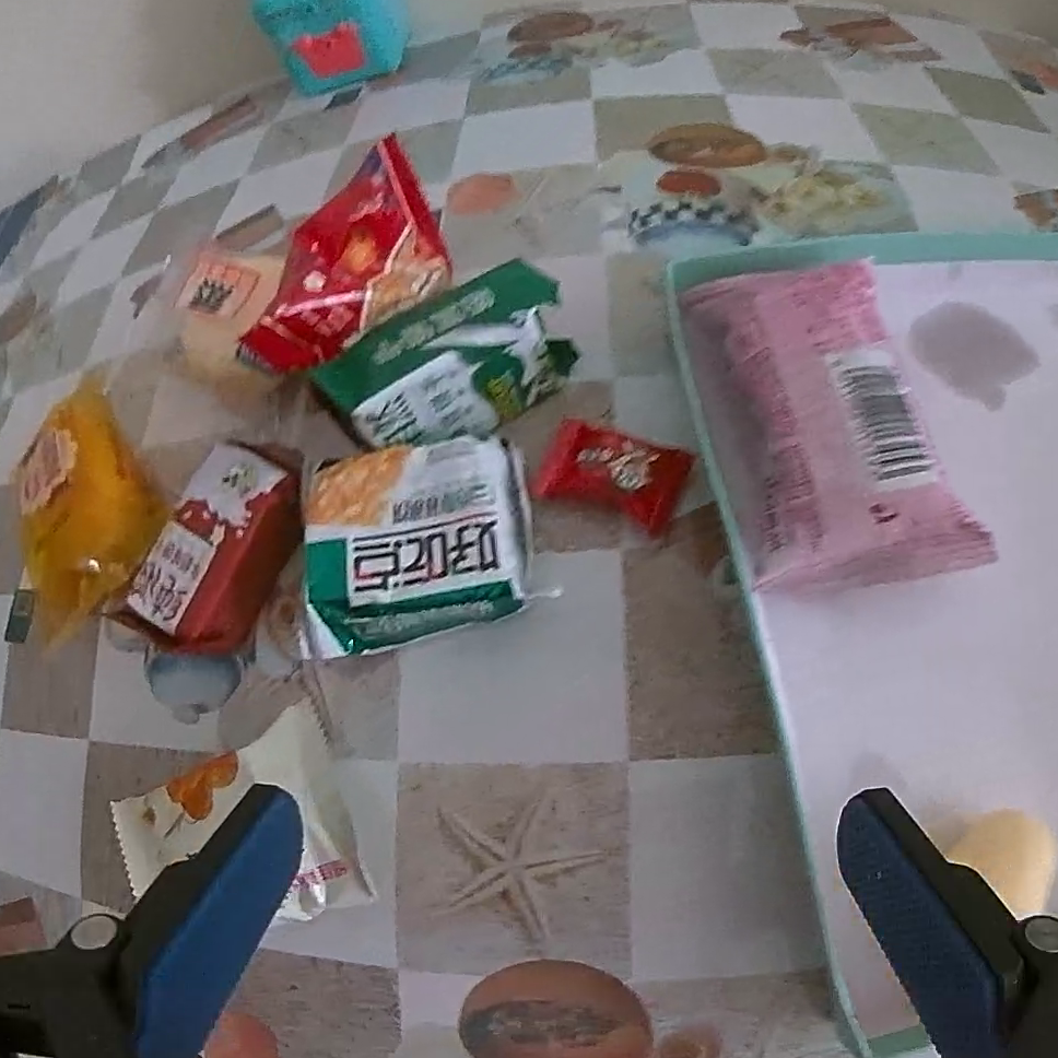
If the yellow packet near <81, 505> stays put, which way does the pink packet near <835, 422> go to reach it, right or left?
left

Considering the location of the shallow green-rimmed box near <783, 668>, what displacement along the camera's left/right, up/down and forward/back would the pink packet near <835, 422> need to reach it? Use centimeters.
left: 0.8 cm, down: 6.4 cm, forward: 2.2 cm

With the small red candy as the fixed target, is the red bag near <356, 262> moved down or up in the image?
down

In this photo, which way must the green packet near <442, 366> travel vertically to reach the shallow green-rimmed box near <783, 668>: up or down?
down

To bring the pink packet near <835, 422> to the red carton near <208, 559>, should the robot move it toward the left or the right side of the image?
left

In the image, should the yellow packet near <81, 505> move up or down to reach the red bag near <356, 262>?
up

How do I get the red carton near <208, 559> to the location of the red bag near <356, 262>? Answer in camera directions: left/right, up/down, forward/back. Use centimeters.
right: 4.9 cm, up: 8.9 cm, back: 1.1 cm

